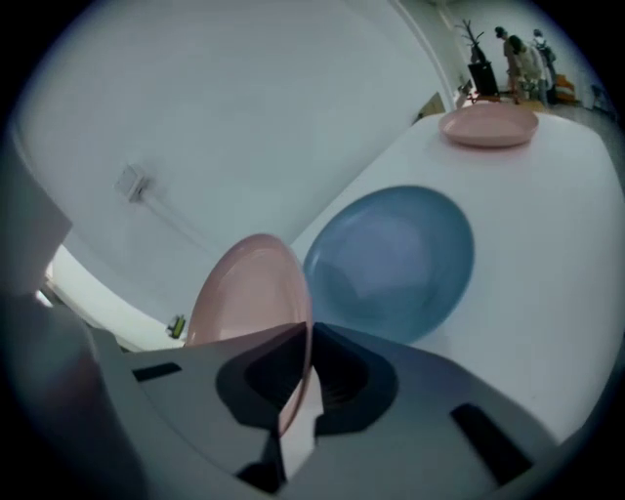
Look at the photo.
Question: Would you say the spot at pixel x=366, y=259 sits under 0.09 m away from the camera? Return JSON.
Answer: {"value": false}

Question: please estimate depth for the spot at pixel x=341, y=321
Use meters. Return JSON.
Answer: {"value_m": 0.191}

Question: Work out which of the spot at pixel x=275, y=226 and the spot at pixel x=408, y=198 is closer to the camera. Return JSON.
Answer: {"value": "spot at pixel x=408, y=198"}

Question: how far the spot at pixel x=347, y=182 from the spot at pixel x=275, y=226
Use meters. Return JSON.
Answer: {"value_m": 0.311}

